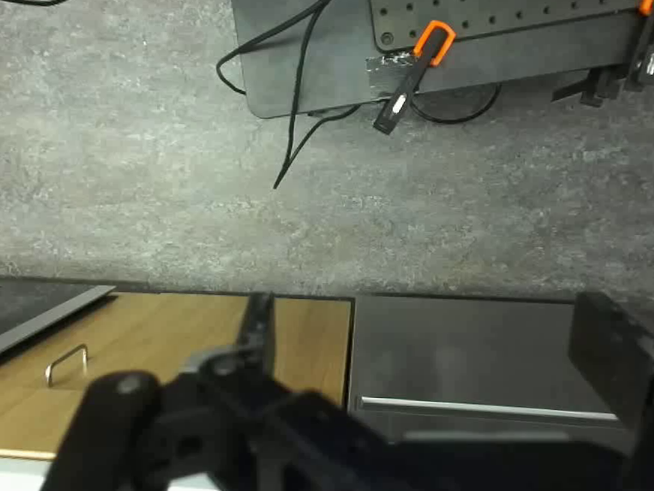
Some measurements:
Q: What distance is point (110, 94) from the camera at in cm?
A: About 137.3 centimeters
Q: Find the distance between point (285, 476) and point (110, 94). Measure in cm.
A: About 144.7 centimeters
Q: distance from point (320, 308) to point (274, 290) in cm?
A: About 21.9 centimeters
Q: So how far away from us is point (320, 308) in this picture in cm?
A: About 122.4 centimeters
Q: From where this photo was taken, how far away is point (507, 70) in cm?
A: About 57.2 centimeters
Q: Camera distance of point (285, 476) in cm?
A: About 9.8 centimeters
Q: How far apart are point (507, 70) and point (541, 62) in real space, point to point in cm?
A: About 3.3 centimeters
